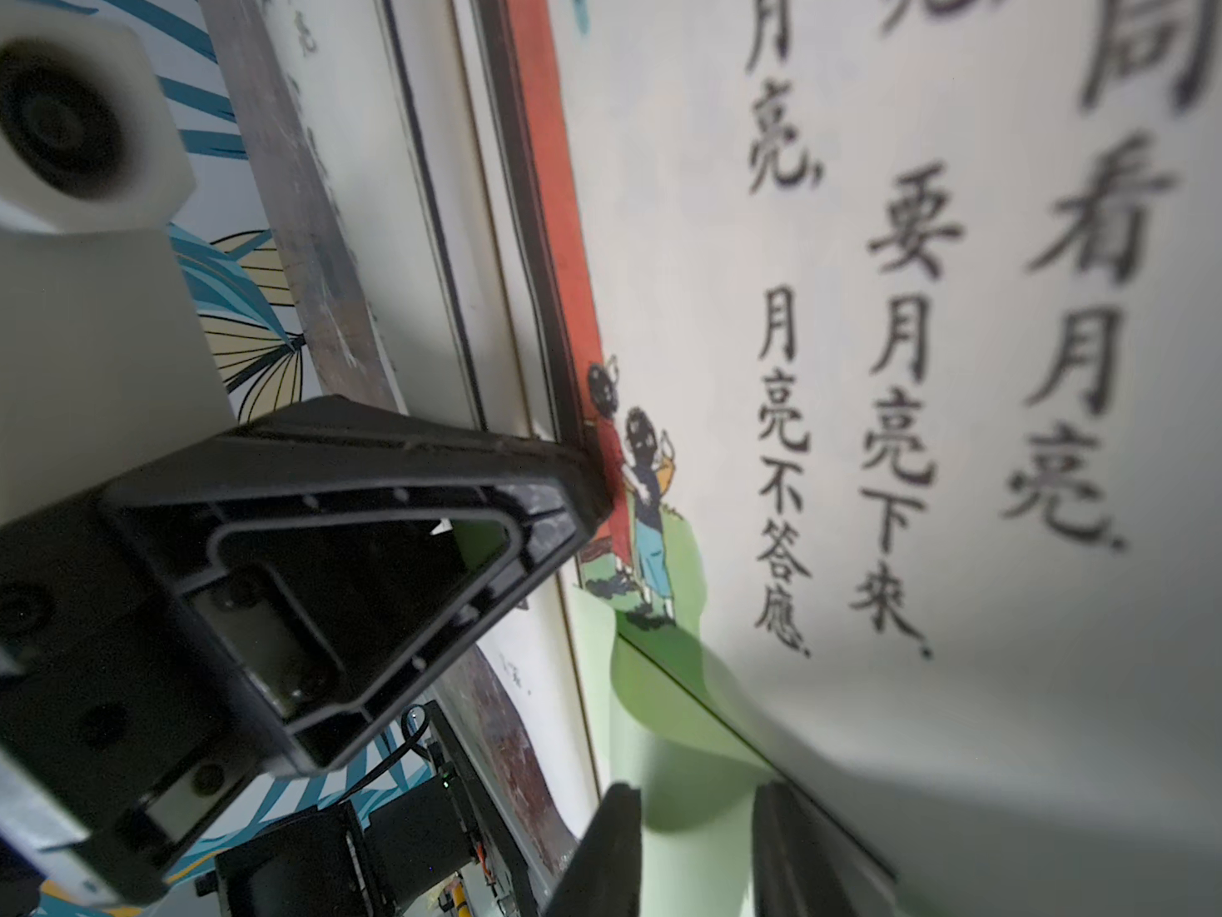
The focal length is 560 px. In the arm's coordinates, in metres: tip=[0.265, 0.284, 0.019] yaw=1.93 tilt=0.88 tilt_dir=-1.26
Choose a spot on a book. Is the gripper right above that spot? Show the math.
Book: pixel (686, 736)
Where the gripper would land: (717, 798)
Offset right in the picture: about -0.009 m
Offset up in the picture: about 0.004 m
Picture right, in the arm's axes = (cos(yaw), sin(yaw)) = (cos(1.93), sin(1.93)) = (-0.352, 0.936)
Picture up, in the arm's axes = (-sin(yaw), cos(yaw)) = (-0.936, -0.352)
Move = offset right * picture right + offset up * picture up = -0.009 * (-0.352, 0.936) + 0.004 * (-0.936, -0.352) = (-0.001, -0.010) m
Target = tip + move = (0.265, 0.284) + (-0.001, -0.010) = (0.264, 0.274) m
Length of the move = sqrt((-0.001)^2 + (-0.010)^2) = 0.010 m
Lined up (within 0.02 m)? 0.010 < 0.02, so yes
